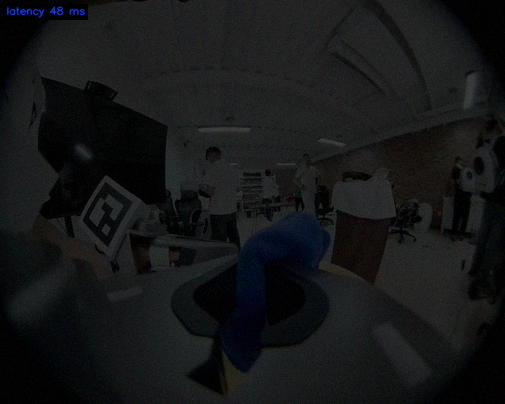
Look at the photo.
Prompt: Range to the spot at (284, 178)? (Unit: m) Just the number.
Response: 5.45

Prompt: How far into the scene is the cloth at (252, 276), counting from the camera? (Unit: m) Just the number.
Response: 0.07

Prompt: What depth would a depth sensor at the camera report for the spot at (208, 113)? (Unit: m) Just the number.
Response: 2.33

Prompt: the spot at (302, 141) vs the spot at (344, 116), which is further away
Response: spot at (302, 141)

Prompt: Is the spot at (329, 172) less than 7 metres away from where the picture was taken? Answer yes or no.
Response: yes

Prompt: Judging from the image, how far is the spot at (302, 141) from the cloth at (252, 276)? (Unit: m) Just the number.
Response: 5.10

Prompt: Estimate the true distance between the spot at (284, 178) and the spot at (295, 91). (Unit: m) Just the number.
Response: 4.04

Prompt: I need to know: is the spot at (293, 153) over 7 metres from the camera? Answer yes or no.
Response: no

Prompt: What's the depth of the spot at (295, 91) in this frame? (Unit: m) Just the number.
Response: 1.59

